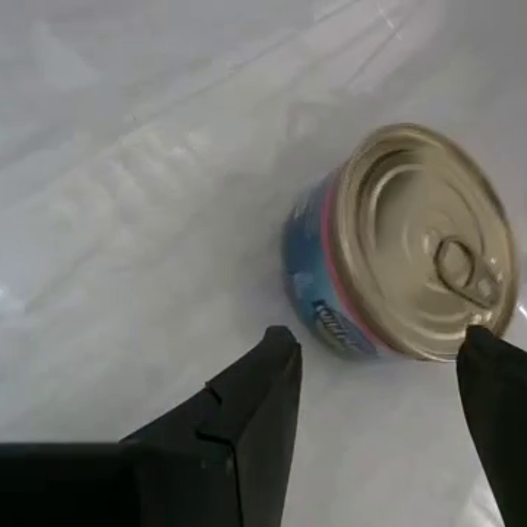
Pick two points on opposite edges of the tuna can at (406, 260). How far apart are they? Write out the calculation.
Real size: about 9.1 cm
Endpoints: (324, 339), (487, 184)
Size in the image = sqrt((487 - 324)^2 + (339 - 184)^2) = 225 px
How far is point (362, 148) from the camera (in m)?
0.161
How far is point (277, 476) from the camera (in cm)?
8.1
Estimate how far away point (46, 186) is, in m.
0.141
